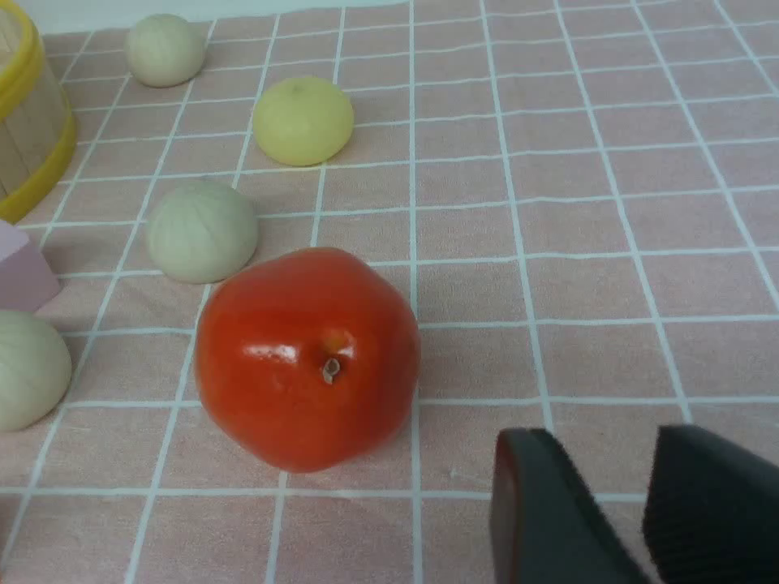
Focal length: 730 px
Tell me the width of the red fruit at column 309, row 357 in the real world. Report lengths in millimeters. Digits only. 76
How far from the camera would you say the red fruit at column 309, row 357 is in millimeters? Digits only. 216
